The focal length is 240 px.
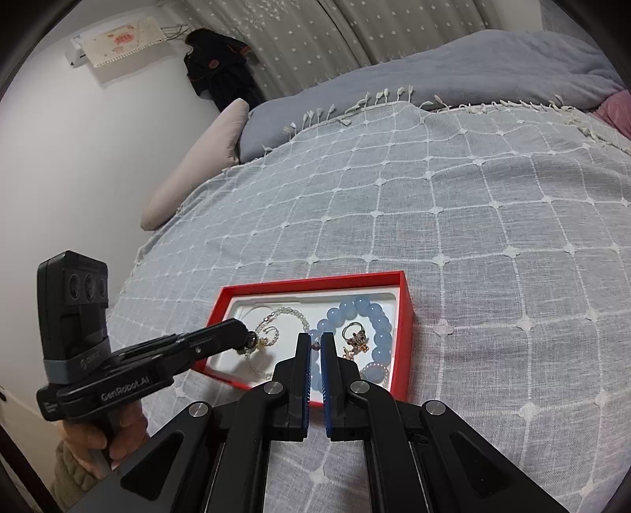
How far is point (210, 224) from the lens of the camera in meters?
0.54

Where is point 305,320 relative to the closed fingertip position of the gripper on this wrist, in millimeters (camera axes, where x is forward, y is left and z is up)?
(63, 11, 4)

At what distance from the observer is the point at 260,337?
206 mm

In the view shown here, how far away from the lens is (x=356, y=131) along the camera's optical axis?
0.48 meters

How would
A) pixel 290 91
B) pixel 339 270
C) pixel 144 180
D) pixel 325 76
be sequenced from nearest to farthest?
pixel 339 270 → pixel 144 180 → pixel 325 76 → pixel 290 91

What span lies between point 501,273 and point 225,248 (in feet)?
1.36

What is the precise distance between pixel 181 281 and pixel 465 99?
725mm

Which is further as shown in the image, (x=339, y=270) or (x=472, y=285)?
(x=339, y=270)

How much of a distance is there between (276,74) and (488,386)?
244.6cm

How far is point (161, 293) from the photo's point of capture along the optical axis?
1.544 feet

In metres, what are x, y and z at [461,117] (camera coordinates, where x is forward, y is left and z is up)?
(0.304, -0.255, 0.285)

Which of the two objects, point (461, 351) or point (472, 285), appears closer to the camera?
point (461, 351)

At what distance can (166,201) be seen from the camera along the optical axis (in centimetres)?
79.9

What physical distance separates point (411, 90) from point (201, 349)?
2.010ft

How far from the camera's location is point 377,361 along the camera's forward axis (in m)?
0.14

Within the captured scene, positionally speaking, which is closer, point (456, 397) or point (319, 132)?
point (456, 397)

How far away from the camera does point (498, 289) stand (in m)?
0.16

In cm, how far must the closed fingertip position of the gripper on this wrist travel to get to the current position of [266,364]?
7.9

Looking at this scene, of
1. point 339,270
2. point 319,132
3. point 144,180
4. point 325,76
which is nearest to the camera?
point 339,270

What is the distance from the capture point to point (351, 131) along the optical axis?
488 mm

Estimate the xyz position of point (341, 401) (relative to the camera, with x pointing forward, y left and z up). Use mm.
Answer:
(73, -8, -40)

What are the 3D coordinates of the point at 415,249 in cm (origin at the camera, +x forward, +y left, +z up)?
(22.8, -9.7, 2.9)

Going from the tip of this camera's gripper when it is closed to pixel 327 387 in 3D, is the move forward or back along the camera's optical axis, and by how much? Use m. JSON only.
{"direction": "back", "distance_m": 0.050}

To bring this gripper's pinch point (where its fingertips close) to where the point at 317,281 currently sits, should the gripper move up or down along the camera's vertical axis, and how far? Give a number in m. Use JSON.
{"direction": "up", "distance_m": 0.034}

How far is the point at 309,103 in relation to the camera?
0.60 m

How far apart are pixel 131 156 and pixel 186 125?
0.59 metres

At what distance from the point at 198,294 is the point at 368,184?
1.057ft
